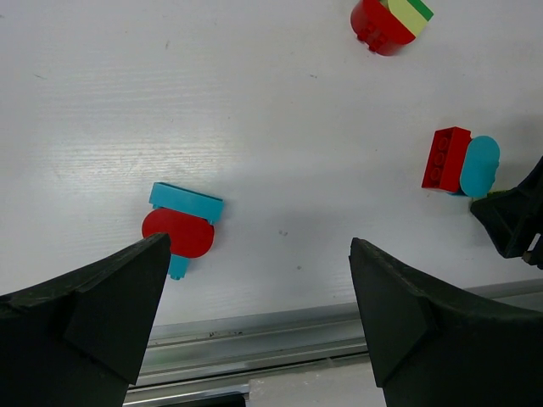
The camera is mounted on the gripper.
longest dimension the lego @ (x=450, y=144)
(Unit: m) -> 0.063 metres.
To grasp the lego @ (x=450, y=144), what opening width is needed? (Unit: m) -> 0.033 metres.
Camera-to-lego @ (x=450, y=144) range? (Unit: m) -> 0.327 metres.
